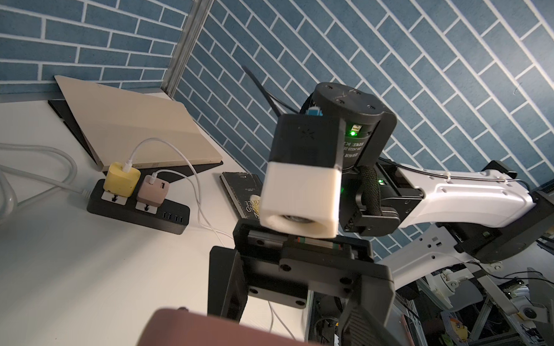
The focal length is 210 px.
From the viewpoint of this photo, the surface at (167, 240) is 14.9 inches away.
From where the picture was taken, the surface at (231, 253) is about 4.8 inches away.
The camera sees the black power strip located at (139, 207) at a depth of 13.9 inches.
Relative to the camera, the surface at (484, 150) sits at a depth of 23.2 inches.
